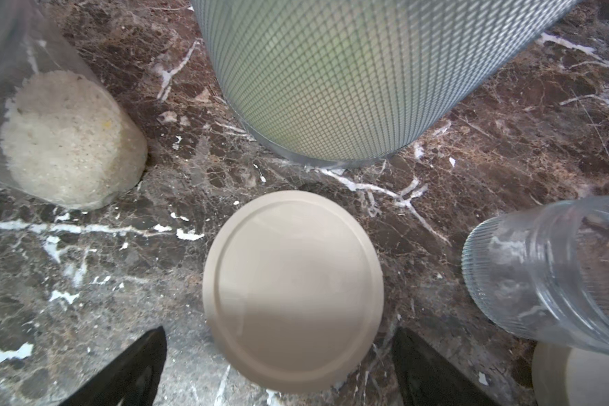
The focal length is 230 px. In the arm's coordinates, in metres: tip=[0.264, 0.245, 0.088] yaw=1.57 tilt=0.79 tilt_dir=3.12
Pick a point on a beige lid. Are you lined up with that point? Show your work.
Beige lid: at (292, 283)
Where the gripper would land if lowered straight down: (278, 340)
Offset right in the picture ~ 0.007 m
Offset up in the picture ~ 0.020 m
Picture right, in the arm's axes = (cos(yaw), sin(yaw)) = (cos(1.57), sin(1.57)) = (0.001, 1.000)
Picture up, in the arm's axes = (-sin(yaw), cos(yaw)) = (-1.000, 0.001)
Move = offset right * picture right + offset up * picture up = 0.007 * (0.001, 1.000) + 0.020 * (-1.000, 0.001) = (-0.020, 0.007) m
Target = tip + move = (0.264, 0.245) + (-0.020, 0.007) = (0.244, 0.252) m
Distance to move = sqrt((-0.020)**2 + 0.007**2) = 0.021 m
Lined up (within 0.02 m)? 0.021 >= 0.02, so no
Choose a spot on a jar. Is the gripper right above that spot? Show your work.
Jar: at (43, 133)
Where the gripper would land if lowered straight down: (278, 340)
Offset right in the picture ~ -0.119 m
Offset up in the picture ~ 0.087 m
Picture right, in the arm's axes = (cos(yaw), sin(yaw)) = (cos(1.57), sin(1.57)) = (0.001, 1.000)
Picture up, in the arm's axes = (-sin(yaw), cos(yaw)) = (-1.000, 0.001)
Move = offset right * picture right + offset up * picture up = -0.119 * (0.001, 1.000) + 0.087 * (-1.000, 0.001) = (-0.087, -0.119) m
Target = tip + move = (0.264, 0.245) + (-0.087, -0.119) = (0.177, 0.126) m
Distance to move = sqrt((-0.087)**2 + (-0.119)**2) = 0.147 m
Lined up (within 0.02 m)? 0.147 >= 0.02, so no
